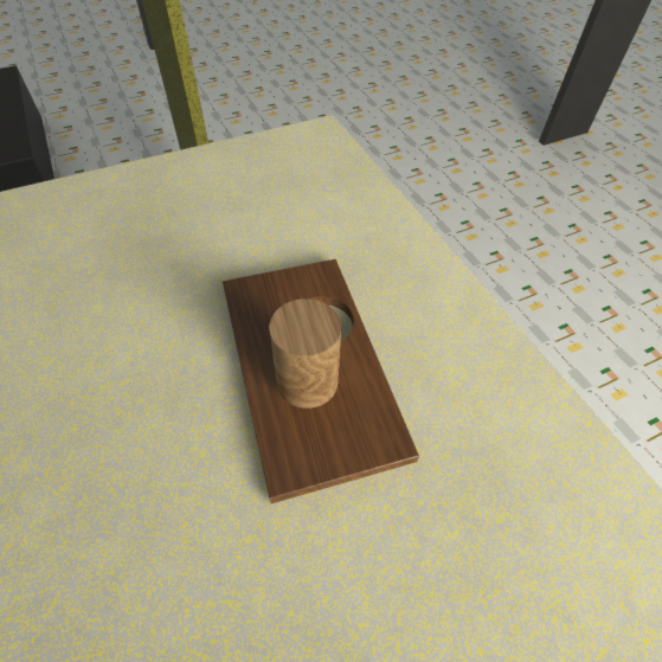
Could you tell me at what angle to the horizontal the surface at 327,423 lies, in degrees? 0 deg.
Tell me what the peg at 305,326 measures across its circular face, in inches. 1.6 in.
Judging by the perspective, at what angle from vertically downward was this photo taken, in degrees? 37 deg.
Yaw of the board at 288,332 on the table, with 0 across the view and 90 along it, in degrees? 73 deg.
